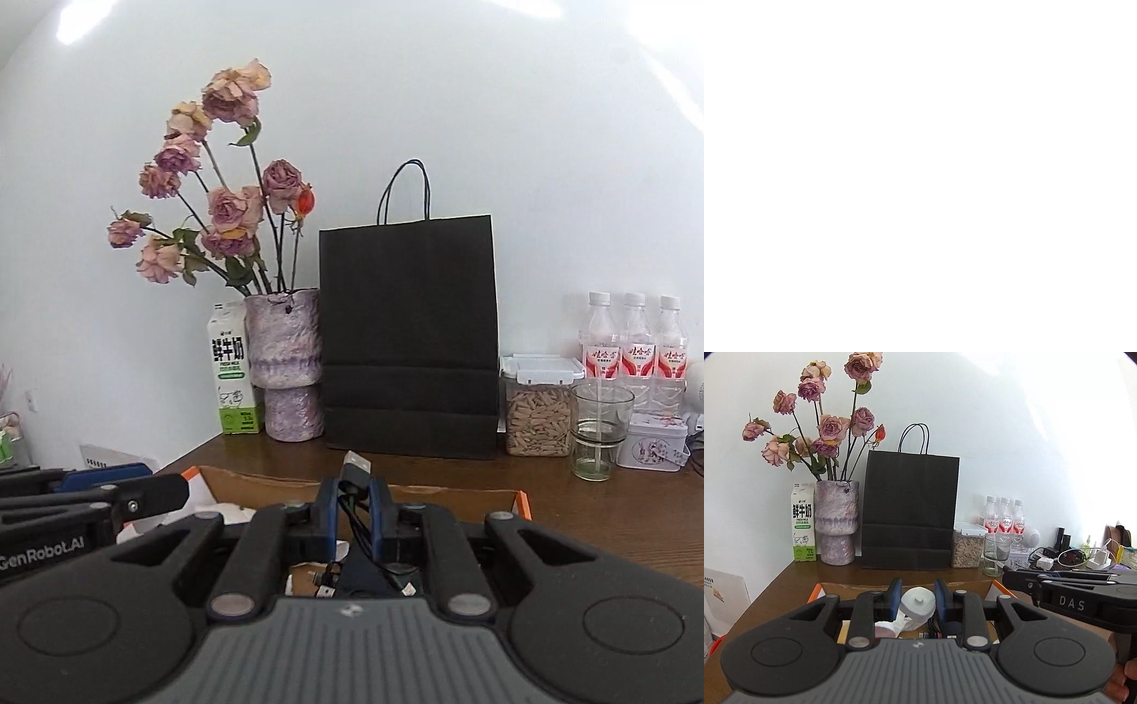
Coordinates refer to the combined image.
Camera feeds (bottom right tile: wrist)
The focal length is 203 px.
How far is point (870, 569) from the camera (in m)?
0.54
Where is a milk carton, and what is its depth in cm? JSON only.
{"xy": [803, 522], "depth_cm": 51.4}
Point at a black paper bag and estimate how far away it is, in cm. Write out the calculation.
Position in the image: (910, 512)
Edges: (864, 493), (955, 500)
Apparent size = √((955 - 864)² + (500 - 493)²) = 91 px
Physical size ≈ 24.6 cm
Depth = focal length · physical size / apparent size = 203 · 24.6 / 91 = 54.9 cm
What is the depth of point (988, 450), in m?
0.63
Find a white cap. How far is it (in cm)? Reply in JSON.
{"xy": [918, 602], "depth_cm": 13.0}
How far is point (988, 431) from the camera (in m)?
0.61
